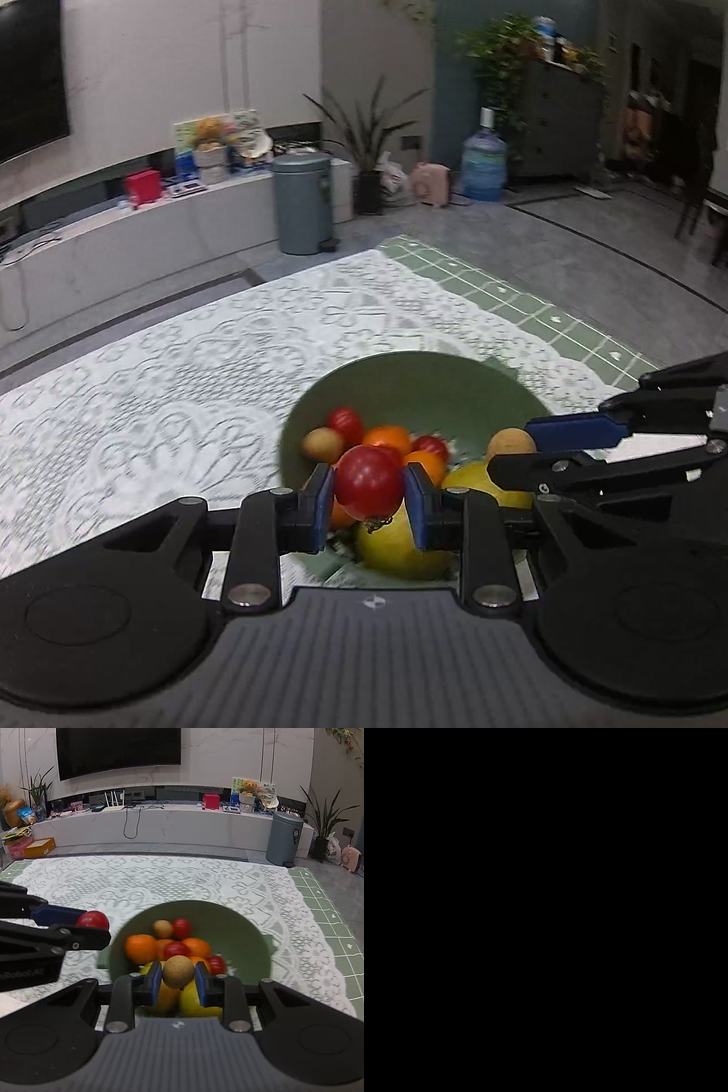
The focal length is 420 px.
Comparing the point at x=134, y=52 and the point at x=674, y=301, the more distant object is the point at x=674, y=301.
Looking through the camera, the tomato @ x=370, y=482 is about 0.14 m away.
Seen from the camera, the point at x=394, y=266 lies at a depth of 0.65 m.
From the viewpoint of this photo, the point at x=656, y=151 is 3.54 m away.
Between the point at x=323, y=69 and the point at x=601, y=154, the greater distance from the camera belongs to the point at x=601, y=154.
Measured from the camera, the point at x=107, y=250 is 1.37 m away.
